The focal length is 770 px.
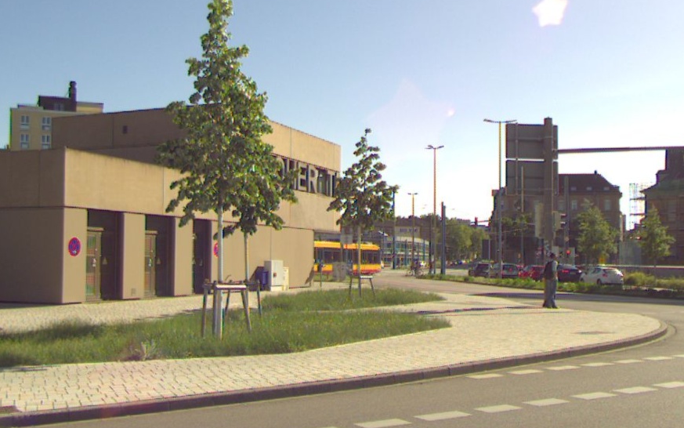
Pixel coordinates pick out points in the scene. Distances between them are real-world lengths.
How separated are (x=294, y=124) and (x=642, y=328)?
25274 mm

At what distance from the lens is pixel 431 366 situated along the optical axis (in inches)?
395

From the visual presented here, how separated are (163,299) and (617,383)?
56.9ft

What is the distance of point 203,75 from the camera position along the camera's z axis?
1362 cm

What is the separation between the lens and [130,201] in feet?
85.4

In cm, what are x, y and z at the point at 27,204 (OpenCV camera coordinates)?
(-968, -29, 2328)

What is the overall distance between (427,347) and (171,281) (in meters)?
18.1

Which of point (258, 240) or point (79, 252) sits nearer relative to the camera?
point (79, 252)

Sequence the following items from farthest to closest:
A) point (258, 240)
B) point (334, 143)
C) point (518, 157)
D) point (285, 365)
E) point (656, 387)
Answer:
point (334, 143)
point (258, 240)
point (518, 157)
point (285, 365)
point (656, 387)

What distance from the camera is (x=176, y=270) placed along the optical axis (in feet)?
93.4

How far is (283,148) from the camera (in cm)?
3707

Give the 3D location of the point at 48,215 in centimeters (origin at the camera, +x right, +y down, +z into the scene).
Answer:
(-890, 3, 2299)

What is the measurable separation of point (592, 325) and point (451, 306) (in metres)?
6.91

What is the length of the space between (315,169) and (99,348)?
98.5 feet

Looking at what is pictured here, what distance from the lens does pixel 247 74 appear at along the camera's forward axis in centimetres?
1411

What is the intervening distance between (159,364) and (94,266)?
1584 centimetres

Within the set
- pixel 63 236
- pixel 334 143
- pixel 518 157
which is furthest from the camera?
pixel 334 143

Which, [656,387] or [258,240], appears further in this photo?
[258,240]

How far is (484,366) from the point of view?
1045cm

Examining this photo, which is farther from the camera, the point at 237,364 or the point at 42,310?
the point at 42,310

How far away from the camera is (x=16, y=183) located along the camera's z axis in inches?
927

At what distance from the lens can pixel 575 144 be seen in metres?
26.9

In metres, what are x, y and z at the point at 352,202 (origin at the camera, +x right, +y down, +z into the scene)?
(0.32, -0.37, 26.27)
